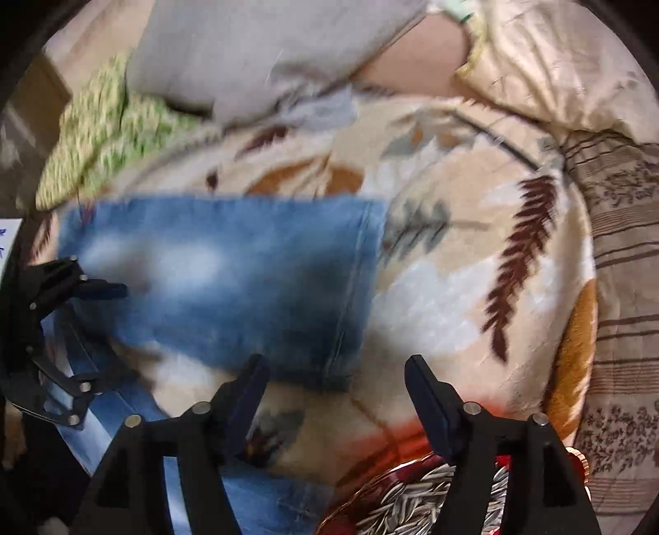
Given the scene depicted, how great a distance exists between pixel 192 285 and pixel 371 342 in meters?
0.172

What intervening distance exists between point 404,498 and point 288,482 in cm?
8.4

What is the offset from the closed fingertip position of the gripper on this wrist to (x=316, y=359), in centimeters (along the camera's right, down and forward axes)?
(-1.3, 1.4, 4.8)

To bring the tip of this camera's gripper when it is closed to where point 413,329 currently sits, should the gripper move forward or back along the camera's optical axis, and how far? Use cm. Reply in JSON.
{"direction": "forward", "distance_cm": 4.9}

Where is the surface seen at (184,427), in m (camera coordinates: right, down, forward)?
(-0.047, 0.043, 0.061)

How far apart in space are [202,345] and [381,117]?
13.08 inches

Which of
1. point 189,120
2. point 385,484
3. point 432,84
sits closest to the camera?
point 385,484

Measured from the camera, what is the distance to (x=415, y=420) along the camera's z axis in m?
0.152

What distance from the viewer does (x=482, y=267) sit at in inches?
7.29

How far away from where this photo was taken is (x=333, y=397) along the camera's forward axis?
0.168 meters

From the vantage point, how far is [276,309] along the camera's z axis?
193 millimetres

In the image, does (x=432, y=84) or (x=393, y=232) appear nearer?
(x=393, y=232)

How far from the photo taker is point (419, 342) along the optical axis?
0.174 m

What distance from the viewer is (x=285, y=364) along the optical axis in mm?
178

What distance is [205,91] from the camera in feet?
0.782

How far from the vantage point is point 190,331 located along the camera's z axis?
7.78 inches

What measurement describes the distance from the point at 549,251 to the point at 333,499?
285mm

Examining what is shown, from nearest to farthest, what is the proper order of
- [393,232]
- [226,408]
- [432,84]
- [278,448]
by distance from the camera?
[226,408] → [278,448] → [393,232] → [432,84]

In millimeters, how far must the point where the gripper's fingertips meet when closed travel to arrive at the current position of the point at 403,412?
73

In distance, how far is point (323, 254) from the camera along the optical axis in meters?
0.204

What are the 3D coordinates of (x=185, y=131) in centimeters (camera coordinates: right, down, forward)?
(-26.4, -28.5, 33.1)

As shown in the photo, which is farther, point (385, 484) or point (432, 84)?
point (432, 84)

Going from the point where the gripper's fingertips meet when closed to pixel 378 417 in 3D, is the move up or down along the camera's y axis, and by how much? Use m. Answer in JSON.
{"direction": "down", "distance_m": 0.052}

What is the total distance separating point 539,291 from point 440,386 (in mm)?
166

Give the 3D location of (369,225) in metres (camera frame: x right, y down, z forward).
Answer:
(0.030, -0.054, 0.206)

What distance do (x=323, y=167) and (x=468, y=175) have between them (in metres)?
0.154

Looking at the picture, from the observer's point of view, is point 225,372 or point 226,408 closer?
point 226,408
